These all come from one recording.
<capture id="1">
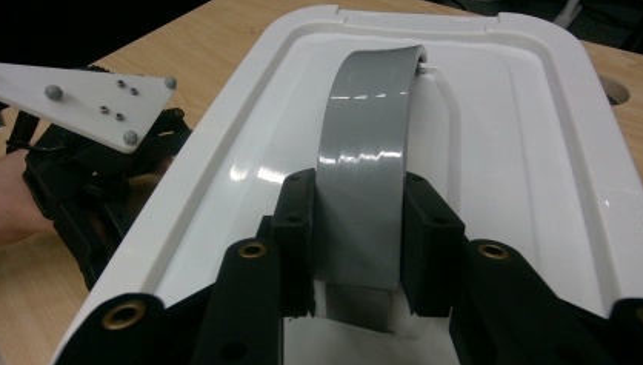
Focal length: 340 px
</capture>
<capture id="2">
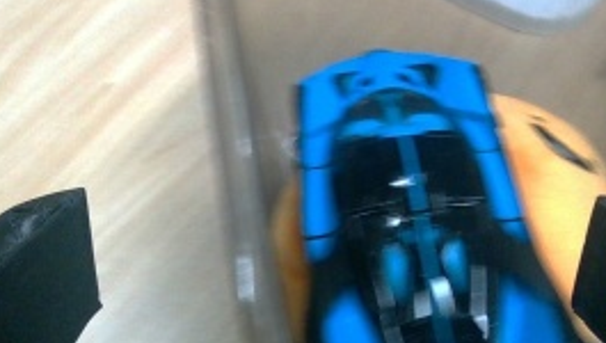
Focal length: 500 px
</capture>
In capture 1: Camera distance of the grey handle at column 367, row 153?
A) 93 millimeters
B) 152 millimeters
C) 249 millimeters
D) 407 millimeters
A) 93 millimeters
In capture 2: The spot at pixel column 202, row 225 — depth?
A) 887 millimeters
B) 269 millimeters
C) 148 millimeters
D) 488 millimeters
B) 269 millimeters
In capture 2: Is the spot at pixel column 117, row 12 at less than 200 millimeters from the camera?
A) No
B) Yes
A) No
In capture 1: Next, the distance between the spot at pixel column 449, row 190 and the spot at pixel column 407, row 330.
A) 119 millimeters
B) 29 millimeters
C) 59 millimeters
C) 59 millimeters
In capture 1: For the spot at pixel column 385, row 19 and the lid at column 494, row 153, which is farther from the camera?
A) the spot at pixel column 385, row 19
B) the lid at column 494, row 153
A) the spot at pixel column 385, row 19
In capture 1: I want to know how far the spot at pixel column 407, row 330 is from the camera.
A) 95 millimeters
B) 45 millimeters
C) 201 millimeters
A) 95 millimeters
